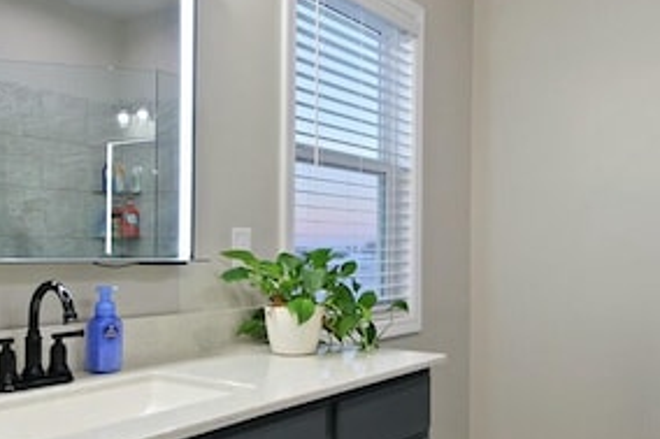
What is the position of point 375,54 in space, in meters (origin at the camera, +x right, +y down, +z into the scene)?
(0.18, -0.65, 2.76)

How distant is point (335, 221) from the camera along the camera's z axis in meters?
2.54

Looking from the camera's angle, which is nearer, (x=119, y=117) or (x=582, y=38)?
(x=119, y=117)

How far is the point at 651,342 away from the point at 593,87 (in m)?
1.11

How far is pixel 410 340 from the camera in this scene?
2825mm

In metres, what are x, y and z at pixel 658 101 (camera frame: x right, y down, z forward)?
(1.35, -0.48, 2.83)

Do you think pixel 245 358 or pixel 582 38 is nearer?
pixel 245 358

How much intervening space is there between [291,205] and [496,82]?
150cm

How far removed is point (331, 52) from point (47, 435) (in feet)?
5.32

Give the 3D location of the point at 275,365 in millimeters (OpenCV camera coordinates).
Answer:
(-129, 354, 1685)

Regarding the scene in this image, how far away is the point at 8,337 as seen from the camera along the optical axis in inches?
56.9

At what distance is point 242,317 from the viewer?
2.01 meters

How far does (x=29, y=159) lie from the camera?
1569 millimetres

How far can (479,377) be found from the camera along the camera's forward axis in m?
3.26

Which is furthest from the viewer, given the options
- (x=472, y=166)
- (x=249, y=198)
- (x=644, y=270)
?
(x=472, y=166)

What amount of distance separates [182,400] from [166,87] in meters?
0.81

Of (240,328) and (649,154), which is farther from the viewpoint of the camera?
(649,154)

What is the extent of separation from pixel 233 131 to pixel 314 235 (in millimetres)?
535

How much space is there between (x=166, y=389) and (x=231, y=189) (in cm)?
68

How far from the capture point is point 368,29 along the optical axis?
2.72m

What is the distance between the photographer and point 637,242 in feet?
9.35

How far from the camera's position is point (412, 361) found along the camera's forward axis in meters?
1.72

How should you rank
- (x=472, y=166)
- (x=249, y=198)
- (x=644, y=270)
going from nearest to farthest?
1. (x=249, y=198)
2. (x=644, y=270)
3. (x=472, y=166)
